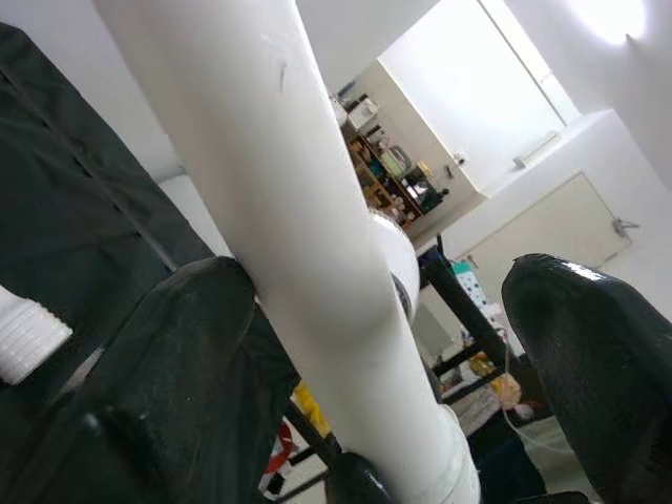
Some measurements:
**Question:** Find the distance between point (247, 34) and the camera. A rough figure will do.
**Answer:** In camera coordinates, point (247, 34) has a depth of 7 centimeters.

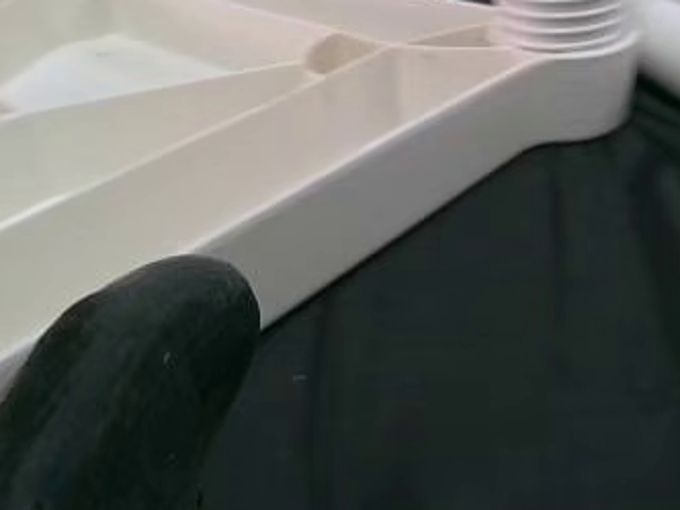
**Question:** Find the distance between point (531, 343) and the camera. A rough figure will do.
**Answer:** In camera coordinates, point (531, 343) has a depth of 21 centimeters.

